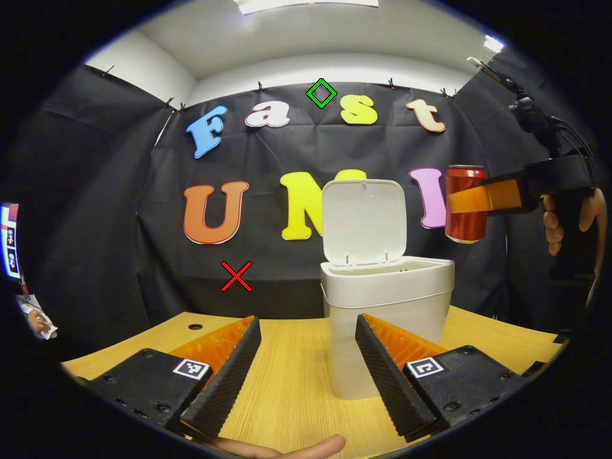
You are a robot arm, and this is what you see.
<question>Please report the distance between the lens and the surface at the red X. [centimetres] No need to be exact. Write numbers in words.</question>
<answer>seventy-one centimetres</answer>
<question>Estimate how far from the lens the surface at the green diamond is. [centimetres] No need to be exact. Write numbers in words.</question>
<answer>eighty-two centimetres</answer>
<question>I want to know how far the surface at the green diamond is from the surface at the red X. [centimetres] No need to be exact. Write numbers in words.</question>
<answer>one hundred five centimetres</answer>
